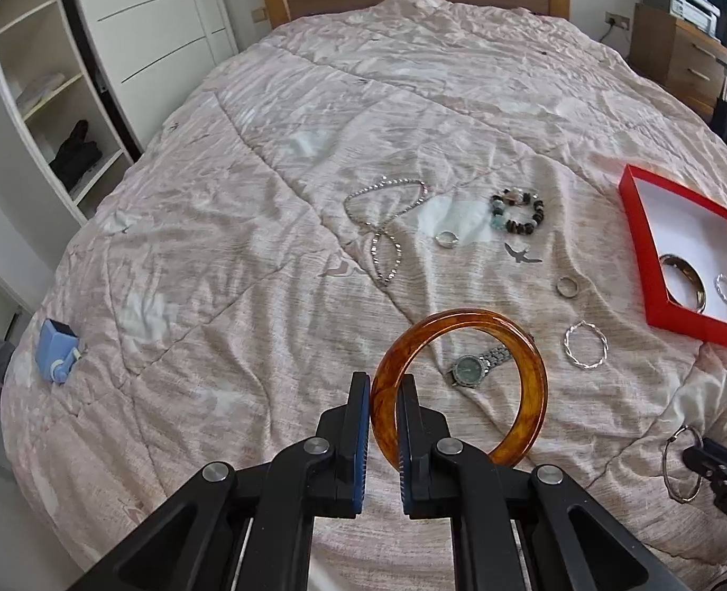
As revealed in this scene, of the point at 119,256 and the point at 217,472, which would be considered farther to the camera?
the point at 119,256

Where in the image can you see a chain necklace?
[377, 229]

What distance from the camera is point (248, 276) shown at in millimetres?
290

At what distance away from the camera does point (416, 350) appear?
0.390 ft

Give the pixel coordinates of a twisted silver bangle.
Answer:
[585,345]

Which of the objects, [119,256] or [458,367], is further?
[119,256]

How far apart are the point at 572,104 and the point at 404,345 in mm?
617

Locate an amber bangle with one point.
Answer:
[528,362]

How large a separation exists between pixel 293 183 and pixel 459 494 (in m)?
0.374

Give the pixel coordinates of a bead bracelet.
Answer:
(516,211)

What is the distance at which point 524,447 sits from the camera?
0.104 metres

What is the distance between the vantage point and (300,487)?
0.205ft

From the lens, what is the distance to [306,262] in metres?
0.286

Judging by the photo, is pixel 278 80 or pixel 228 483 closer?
pixel 228 483

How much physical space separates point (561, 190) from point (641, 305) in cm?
15.0

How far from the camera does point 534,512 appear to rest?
0.054m

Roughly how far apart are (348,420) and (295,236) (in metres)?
0.243

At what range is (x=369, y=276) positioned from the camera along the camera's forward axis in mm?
276

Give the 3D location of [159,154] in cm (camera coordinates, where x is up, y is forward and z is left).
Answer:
(32.9, 60.2, 48.3)

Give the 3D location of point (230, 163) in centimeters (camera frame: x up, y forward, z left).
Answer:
(20.7, 45.5, 21.3)

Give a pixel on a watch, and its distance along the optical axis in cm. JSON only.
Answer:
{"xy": [473, 366], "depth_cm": 22.3}

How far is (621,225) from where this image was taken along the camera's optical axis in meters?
0.262
